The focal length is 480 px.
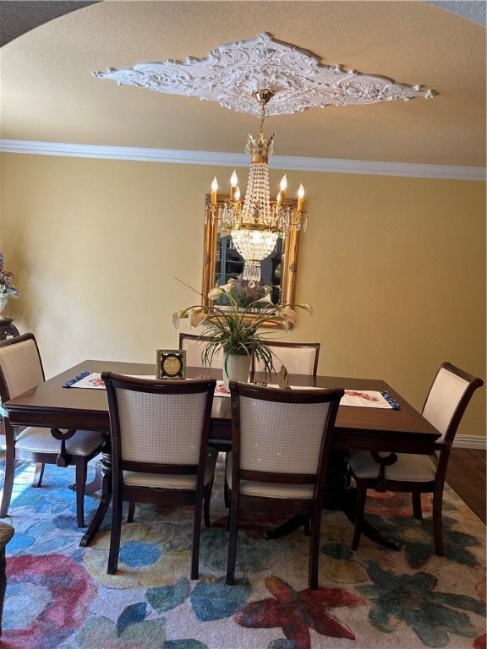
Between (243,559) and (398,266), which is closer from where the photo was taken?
(243,559)

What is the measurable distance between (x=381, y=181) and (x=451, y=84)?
6.06 feet

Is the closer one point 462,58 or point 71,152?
point 462,58

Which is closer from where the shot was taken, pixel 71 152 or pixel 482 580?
pixel 482 580

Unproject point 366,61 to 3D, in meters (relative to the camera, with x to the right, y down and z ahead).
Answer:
(0.58, -1.24, 2.27)

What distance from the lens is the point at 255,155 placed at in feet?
8.62

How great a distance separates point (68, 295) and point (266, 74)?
9.35ft

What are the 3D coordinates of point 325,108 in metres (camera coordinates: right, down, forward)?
(0.50, -1.31, 2.93)

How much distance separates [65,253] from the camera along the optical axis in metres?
4.45

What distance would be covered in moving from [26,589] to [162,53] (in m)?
2.52

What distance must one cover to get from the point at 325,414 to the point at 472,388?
0.91 m

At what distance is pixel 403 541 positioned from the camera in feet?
8.89

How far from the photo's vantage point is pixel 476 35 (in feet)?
6.50

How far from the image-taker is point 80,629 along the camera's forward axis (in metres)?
1.88

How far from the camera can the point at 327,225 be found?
4.35m

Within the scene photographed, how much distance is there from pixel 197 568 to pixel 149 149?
11.2 feet

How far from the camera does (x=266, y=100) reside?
268cm

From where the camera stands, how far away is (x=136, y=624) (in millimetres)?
1920

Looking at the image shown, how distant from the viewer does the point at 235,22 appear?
1.97 m

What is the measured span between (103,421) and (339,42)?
6.60ft

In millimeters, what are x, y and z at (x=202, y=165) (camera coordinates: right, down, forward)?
(-368, -1430, 4336)
